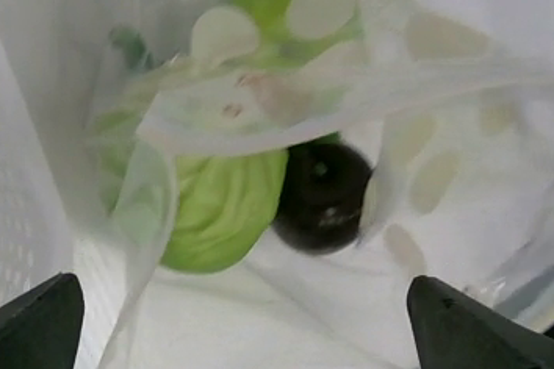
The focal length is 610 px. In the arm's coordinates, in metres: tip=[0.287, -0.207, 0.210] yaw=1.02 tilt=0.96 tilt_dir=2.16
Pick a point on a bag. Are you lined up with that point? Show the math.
Bag: at (218, 53)
Where the gripper would land if lowered vertically: (59, 237)
Error right in the image ≈ 0.045 m
Error up in the image ≈ 0.083 m
Image right, in the arm's axes = (cos(yaw), sin(yaw)) = (cos(1.02), sin(1.02)) = (0.523, 0.852)
Image up, in the arm's axes = (-sin(yaw), cos(yaw)) = (-0.852, 0.523)
Move = error right × image right + error up × image up = 0.045 × (0.523, 0.852) + 0.083 × (-0.852, 0.523) = (-0.047, 0.082) m
Target = tip + move = (0.287, -0.207) + (-0.047, 0.082) = (0.240, -0.125) m
Length of the move = √((-0.047)² + 0.082²) = 0.095 m
Lined up (within 0.02 m)? 0.095 ≥ 0.02, so no
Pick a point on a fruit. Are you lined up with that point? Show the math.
Fruit: at (326, 182)
Where the gripper would land if lowered vertically: (59, 237)
Error right in the image ≈ 0.108 m
Error up in the image ≈ 0.030 m
Image right, in the arm's axes = (cos(yaw), sin(yaw)) = (cos(1.02), sin(1.02)) = (0.523, 0.852)
Image up, in the arm's axes = (-sin(yaw), cos(yaw)) = (-0.852, 0.523)
Move = error right × image right + error up × image up = 0.108 × (0.523, 0.852) + 0.030 × (-0.852, 0.523) = (0.031, 0.108) m
Target = tip + move = (0.287, -0.207) + (0.031, 0.108) = (0.318, -0.099) m
Length of the move = √(0.031² + 0.108²) = 0.112 m
Lined up (within 0.02 m)? 0.112 ≥ 0.02, so no
